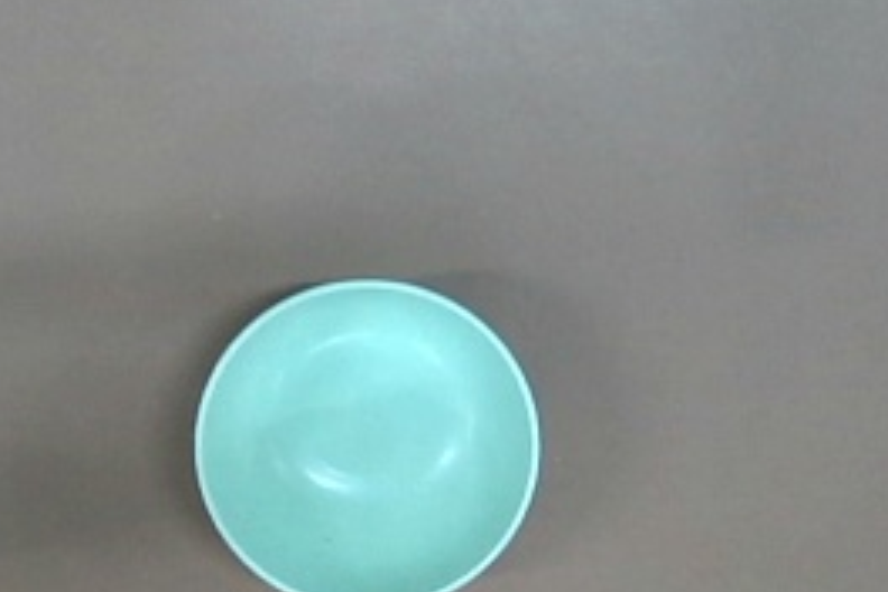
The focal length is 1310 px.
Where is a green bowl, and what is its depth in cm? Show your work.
Position in the image: (368, 415)
Opposite edges: (196, 445), (539, 445)
Size in the image = 539 - 196 = 343 px
Real size: about 13.6 cm
Depth = focal length * real size / size in the image = 1310 * 13.6 / 343 = 51.9 cm
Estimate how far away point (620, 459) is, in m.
0.560
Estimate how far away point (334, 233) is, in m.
0.545
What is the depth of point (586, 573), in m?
0.569
